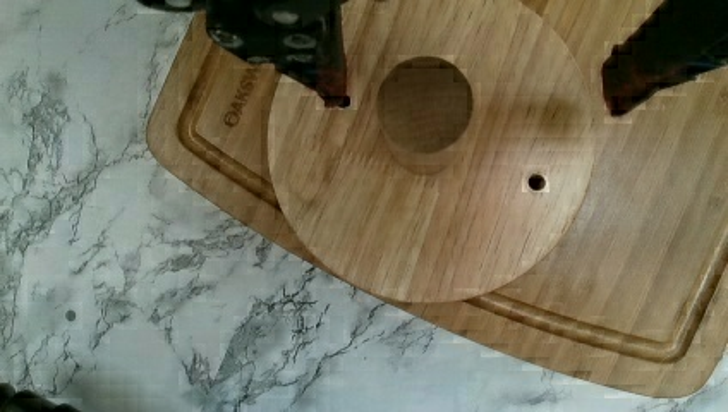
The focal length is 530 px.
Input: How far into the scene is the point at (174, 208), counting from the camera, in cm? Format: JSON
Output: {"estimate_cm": 28.7}
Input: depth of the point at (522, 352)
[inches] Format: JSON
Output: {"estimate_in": 9.7}
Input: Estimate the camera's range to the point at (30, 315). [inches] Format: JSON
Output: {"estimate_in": 11.7}
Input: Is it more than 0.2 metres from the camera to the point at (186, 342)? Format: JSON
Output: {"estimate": true}
